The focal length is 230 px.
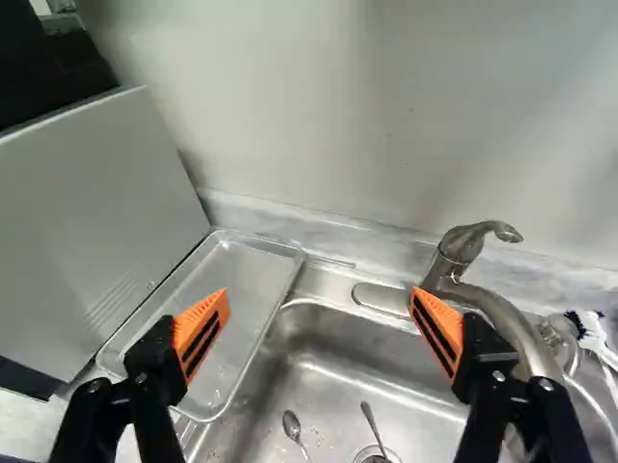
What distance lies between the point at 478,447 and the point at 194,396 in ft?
1.150

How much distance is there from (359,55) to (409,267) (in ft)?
1.150

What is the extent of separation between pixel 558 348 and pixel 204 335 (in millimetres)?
487

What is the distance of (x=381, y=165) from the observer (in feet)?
1.171

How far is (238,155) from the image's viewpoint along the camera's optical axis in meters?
0.428

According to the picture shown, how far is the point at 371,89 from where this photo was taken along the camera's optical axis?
11.50 inches

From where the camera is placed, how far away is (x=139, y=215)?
0.335 meters

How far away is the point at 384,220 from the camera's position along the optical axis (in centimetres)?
42.5

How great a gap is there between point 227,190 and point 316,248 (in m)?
0.233

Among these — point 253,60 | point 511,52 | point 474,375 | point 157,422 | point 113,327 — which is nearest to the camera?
point 157,422

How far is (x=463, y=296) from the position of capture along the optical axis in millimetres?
255

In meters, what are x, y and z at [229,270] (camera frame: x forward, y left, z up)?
(0.463, 0.179, -0.059)

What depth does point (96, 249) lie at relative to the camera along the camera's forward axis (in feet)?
0.945

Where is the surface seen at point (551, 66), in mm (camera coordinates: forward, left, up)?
(224, -244, 183)

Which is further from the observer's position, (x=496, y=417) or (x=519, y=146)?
(x=519, y=146)

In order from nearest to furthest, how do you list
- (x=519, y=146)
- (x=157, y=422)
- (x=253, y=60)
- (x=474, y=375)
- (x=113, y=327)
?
(x=157, y=422) → (x=474, y=375) → (x=519, y=146) → (x=253, y=60) → (x=113, y=327)

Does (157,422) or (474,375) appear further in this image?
(474,375)

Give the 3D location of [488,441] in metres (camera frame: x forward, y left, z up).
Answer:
(0.078, -0.060, -0.071)

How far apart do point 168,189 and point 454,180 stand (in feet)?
1.478

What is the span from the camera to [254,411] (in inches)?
15.62

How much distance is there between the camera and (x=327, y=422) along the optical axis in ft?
1.468

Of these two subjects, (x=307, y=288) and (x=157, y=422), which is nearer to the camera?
(x=157, y=422)

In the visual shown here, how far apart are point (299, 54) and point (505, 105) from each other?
258 millimetres
